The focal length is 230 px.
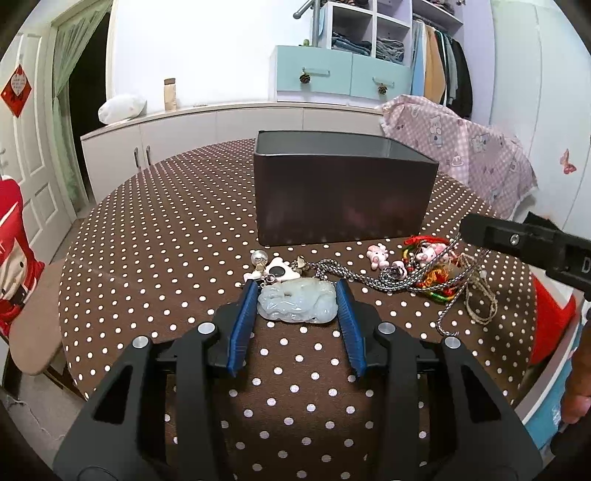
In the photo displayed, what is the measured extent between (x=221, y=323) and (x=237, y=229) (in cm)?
10.9

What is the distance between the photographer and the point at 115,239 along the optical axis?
0.158 m

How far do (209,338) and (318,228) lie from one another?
112mm

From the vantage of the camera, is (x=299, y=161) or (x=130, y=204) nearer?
(x=299, y=161)

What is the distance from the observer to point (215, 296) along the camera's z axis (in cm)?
12.3

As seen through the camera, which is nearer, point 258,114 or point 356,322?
point 356,322

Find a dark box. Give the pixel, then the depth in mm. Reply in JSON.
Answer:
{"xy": [342, 202], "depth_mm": 154}

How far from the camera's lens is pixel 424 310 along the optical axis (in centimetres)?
11.8

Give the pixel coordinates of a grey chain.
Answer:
(354, 275)

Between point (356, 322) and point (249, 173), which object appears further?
point (249, 173)

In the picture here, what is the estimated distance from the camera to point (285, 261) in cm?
15.2

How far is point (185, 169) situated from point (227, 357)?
0.307m

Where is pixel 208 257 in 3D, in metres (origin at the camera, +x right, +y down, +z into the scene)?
(-0.062, 0.020, 0.151)

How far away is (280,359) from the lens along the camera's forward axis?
94mm

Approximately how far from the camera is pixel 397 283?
0.133 m

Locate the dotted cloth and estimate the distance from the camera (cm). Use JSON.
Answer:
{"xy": [167, 240], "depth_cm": 16.3}

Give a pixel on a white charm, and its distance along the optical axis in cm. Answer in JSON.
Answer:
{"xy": [279, 273], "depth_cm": 13.2}

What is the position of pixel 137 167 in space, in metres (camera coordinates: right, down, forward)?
(-0.752, -0.288, 0.857)

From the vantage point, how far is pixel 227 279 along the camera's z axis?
5.32 inches

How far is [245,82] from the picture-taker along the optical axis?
1142 mm

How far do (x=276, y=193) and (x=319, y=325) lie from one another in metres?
0.083
